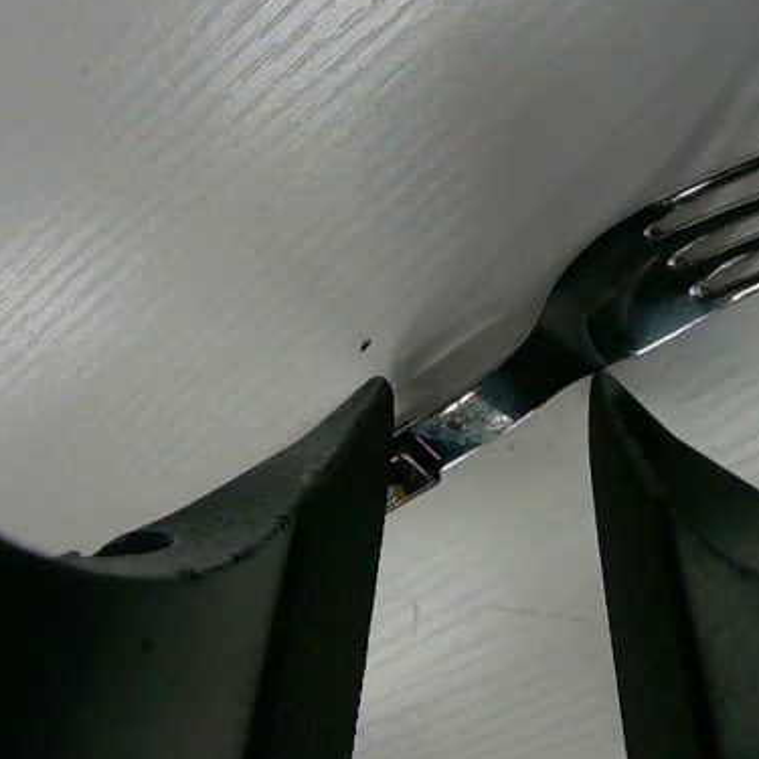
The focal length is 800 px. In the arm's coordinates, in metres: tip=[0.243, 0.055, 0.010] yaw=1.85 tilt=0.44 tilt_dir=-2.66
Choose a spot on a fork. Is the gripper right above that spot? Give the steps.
Fork: at (725, 251)
Spot straight below the gripper: (484, 382)
Error right in the picture ~ 0.042 m
Error up in the picture ~ 0.029 m
Picture right, in the arm's axes = (cos(yaw), sin(yaw)) = (cos(1.85), sin(1.85)) = (-0.276, 0.961)
Picture up, in the arm's axes = (-sin(yaw), cos(yaw)) = (-0.961, -0.276)
Move = error right * picture right + error up * picture up = 0.042 * (-0.276, 0.961) + 0.029 * (-0.961, -0.276) = (-0.039, 0.032) m
Goal = tip + move = (0.243, 0.055) + (-0.039, 0.032) = (0.204, 0.087) m
Length of the move = sqrt((-0.039)**2 + 0.032**2) = 0.050 m
Lined up (within 0.02 m)? 0.050 >= 0.02, so no
